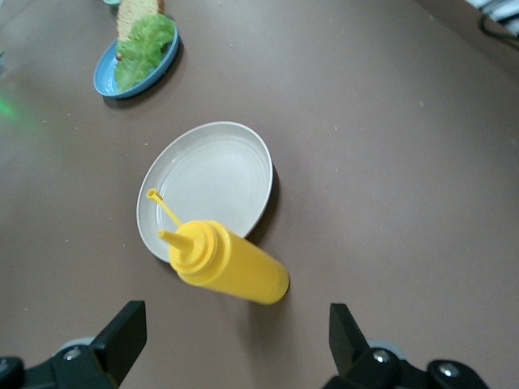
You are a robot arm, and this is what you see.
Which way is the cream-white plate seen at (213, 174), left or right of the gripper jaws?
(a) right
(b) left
(b) left

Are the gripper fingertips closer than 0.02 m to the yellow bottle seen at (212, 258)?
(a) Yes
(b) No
(b) No

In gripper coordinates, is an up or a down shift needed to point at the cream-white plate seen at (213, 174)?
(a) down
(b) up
(b) up

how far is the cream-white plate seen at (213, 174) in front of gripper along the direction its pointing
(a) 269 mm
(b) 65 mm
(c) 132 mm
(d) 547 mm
(a) 269 mm

